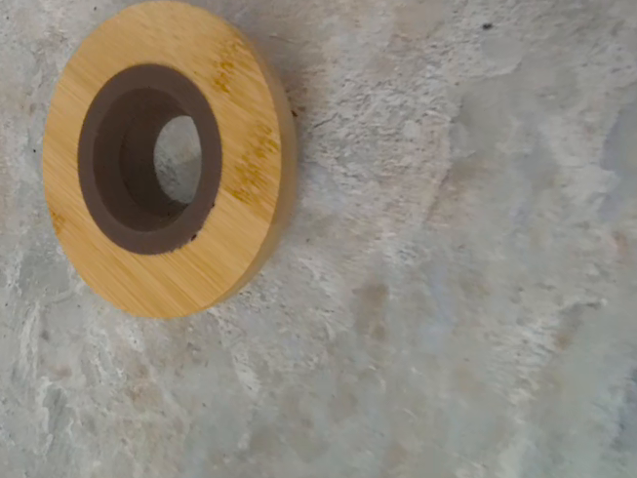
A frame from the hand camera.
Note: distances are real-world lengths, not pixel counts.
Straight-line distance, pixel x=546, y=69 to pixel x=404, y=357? Roughly 0.09 meters in a straight line.
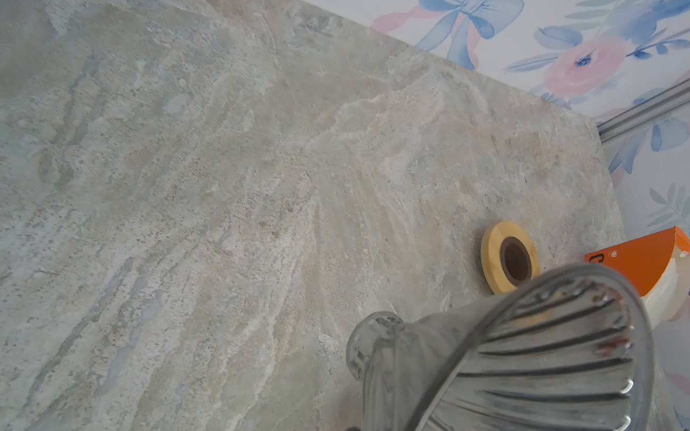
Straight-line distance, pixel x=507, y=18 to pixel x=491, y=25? Roughly 0.02 meters in a straight line.
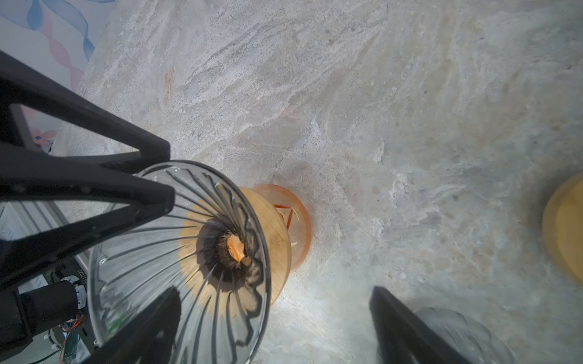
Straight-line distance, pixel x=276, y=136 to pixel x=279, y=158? Roughly 0.03 meters in a straight line.
